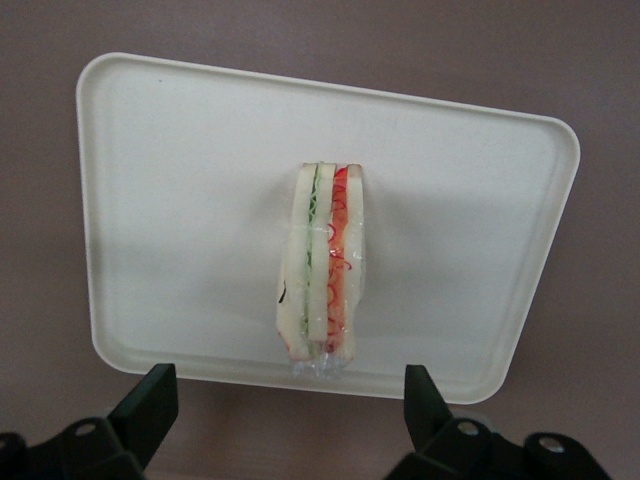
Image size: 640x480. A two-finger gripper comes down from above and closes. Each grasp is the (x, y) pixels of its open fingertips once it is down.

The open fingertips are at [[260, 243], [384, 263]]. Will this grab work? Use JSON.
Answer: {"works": true}

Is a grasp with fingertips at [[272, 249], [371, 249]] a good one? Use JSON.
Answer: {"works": true}

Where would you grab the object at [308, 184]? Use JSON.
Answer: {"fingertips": [[265, 261], [376, 274]]}

